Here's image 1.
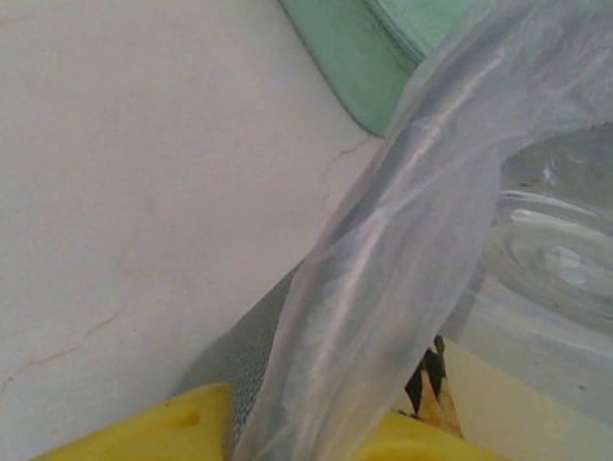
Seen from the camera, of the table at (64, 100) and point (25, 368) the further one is the table at (64, 100).
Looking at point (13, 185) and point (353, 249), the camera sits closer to point (353, 249).
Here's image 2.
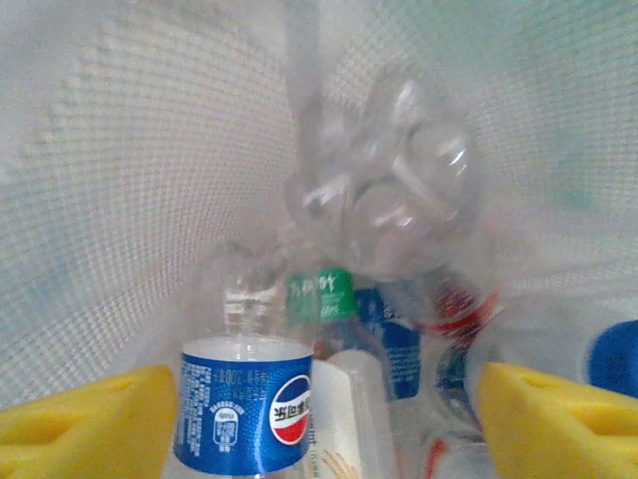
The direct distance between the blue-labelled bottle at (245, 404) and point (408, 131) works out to 5 in.
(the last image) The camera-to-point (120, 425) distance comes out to 3 in.
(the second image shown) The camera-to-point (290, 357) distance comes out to 6 in.
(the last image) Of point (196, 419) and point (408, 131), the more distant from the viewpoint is point (196, 419).
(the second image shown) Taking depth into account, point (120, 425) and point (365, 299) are 7 in apart.
